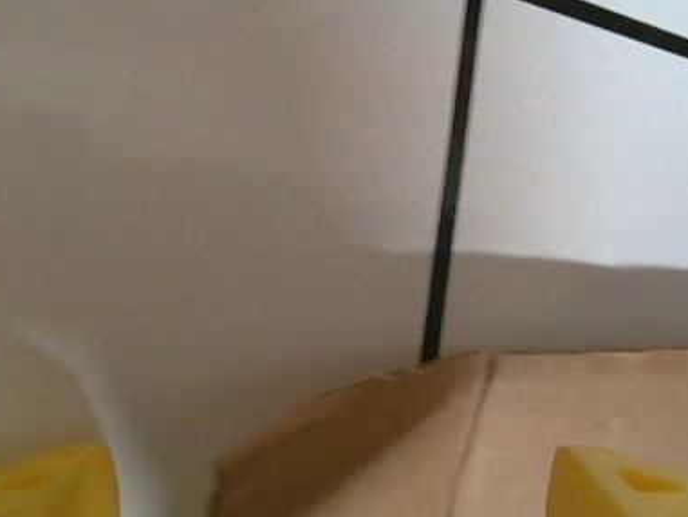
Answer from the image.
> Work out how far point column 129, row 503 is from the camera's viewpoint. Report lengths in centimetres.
I'd estimate 10.1 centimetres.
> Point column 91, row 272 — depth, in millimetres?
Depth: 95 millimetres.
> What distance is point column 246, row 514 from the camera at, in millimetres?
The camera is 108 millimetres from point column 246, row 514.
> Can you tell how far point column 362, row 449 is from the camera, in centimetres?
Around 11.6 centimetres.
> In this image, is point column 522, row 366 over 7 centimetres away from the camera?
yes
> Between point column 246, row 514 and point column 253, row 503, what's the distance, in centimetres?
roughly 0.2 centimetres
